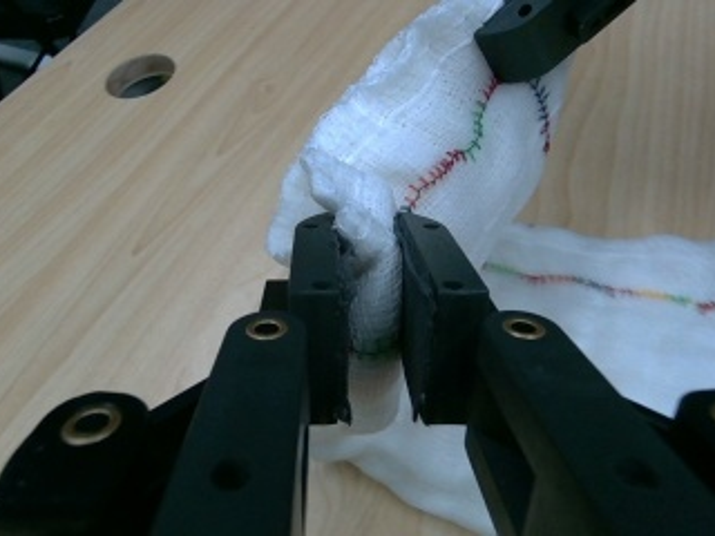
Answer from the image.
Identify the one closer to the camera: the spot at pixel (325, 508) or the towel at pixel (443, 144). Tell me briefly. Looks like the towel at pixel (443, 144).
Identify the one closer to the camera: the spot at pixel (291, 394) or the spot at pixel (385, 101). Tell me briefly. Looks like the spot at pixel (291, 394).
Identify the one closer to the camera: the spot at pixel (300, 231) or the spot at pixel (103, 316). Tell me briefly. Looks like the spot at pixel (300, 231).
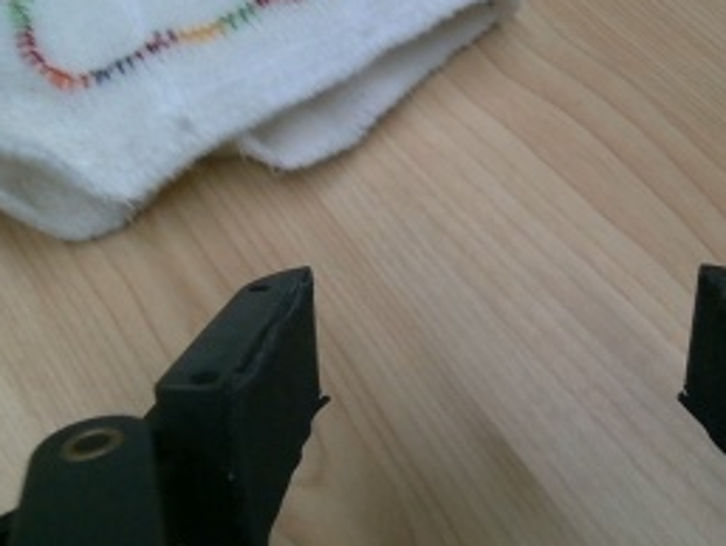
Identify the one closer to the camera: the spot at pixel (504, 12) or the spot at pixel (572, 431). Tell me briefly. Looks like the spot at pixel (572, 431).
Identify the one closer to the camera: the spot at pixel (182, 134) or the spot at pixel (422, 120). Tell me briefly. Looks like the spot at pixel (182, 134).
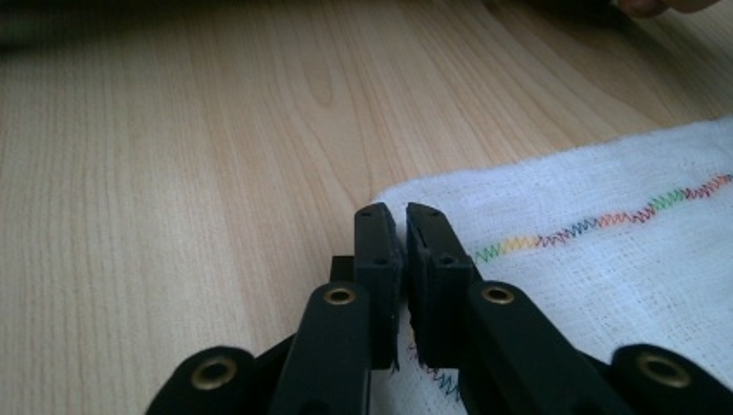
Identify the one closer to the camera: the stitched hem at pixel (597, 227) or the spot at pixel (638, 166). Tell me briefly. Looks like the stitched hem at pixel (597, 227).
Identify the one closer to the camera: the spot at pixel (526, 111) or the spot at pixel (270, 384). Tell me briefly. Looks like the spot at pixel (270, 384).
